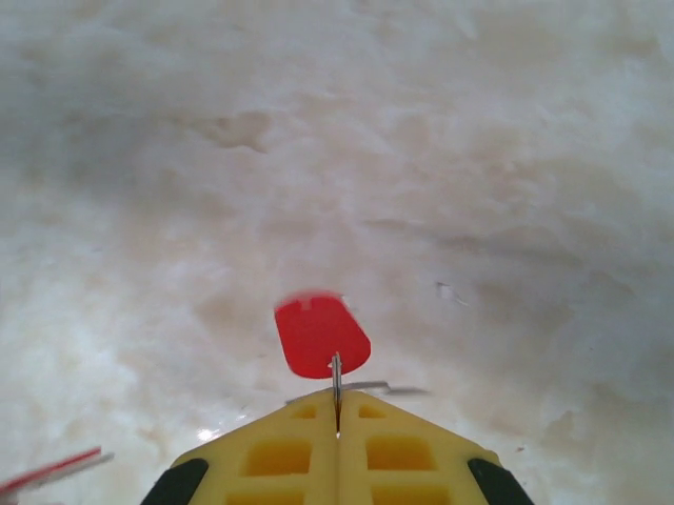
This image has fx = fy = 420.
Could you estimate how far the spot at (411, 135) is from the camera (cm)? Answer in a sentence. The picture puts the spot at (411, 135) at a depth of 22.7 cm.
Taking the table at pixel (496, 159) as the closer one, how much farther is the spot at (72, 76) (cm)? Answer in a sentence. The range offset of the spot at (72, 76) beyond the table at pixel (496, 159) is 10.8 cm.
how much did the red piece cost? can't tell from the photo
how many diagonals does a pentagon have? a pentagon has five diagonals.
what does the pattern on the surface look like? it has a cloudy, marble-like pattern with soft blotches.
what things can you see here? a yellow gripper with a thin metal tip, a flat red piece, part of a thin red object, a pale mottled surface
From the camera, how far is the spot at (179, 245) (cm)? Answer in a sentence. In camera coordinates, the spot at (179, 245) has a depth of 25.8 cm.
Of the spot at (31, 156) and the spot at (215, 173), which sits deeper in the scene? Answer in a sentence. Looking at the spot at (31, 156) and the spot at (215, 173), the one further back is the spot at (31, 156).
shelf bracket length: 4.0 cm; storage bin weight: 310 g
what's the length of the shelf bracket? the shelf bracket is 4.0 cm long.
